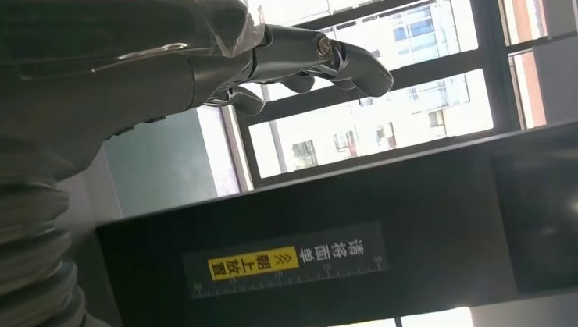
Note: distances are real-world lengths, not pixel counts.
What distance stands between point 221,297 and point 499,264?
278mm

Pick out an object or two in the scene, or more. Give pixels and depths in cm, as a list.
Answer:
- yellow label (253, 261): 34.7 cm

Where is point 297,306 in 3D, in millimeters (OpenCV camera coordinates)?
(9, 147, 341)

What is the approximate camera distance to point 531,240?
0.952ft

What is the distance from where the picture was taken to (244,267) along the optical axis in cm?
35.0

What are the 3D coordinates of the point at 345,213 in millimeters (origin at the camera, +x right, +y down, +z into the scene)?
(55, 49, 323)

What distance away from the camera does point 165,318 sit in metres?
0.37

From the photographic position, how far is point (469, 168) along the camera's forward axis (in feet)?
0.97

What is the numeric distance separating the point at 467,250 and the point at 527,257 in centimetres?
5.3

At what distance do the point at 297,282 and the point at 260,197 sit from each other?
9.5 cm

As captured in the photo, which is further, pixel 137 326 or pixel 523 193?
pixel 137 326

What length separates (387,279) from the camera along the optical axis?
319mm

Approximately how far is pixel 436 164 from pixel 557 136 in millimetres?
104

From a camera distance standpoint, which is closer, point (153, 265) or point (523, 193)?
point (523, 193)

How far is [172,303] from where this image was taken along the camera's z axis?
37.2 centimetres

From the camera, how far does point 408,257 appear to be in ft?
1.03

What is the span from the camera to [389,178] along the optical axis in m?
0.31
